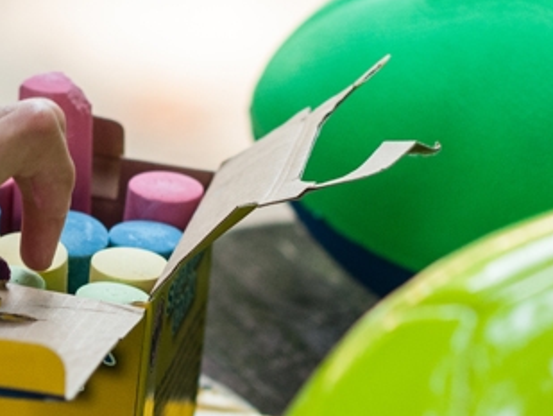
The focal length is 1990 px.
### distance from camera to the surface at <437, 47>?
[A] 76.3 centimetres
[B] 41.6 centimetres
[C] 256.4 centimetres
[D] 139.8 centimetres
[A] 76.3 centimetres

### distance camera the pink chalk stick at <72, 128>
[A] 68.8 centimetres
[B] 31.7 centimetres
[A] 68.8 centimetres

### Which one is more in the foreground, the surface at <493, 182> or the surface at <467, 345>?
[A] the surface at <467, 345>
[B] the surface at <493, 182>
[A] the surface at <467, 345>

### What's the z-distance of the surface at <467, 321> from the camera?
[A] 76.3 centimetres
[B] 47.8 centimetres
[B] 47.8 centimetres

